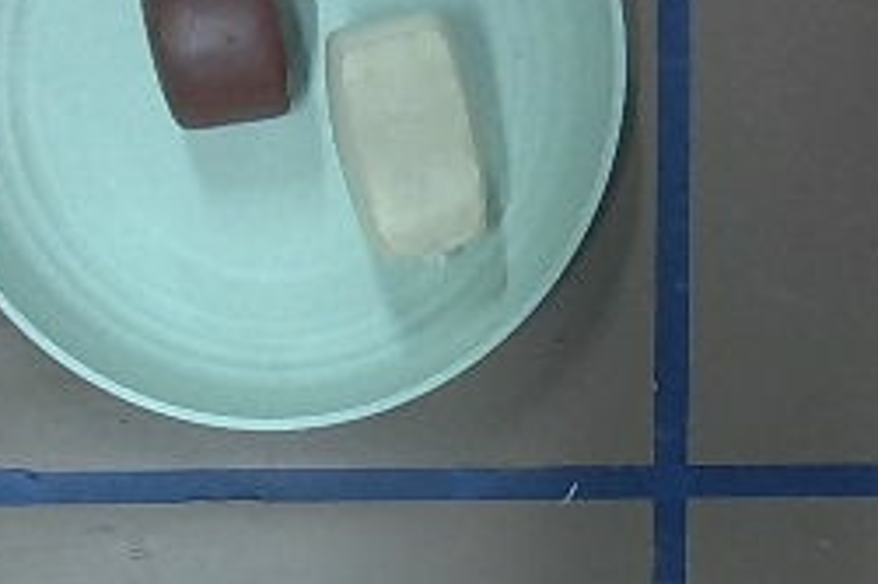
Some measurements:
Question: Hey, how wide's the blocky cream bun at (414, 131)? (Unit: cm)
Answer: 3.7 cm

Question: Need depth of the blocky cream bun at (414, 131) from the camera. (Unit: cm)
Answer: 43.2 cm

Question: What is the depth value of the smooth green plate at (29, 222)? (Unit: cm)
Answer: 47.1 cm

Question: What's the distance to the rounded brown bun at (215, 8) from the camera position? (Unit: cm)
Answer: 43.0 cm

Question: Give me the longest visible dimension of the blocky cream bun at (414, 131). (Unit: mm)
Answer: 65 mm

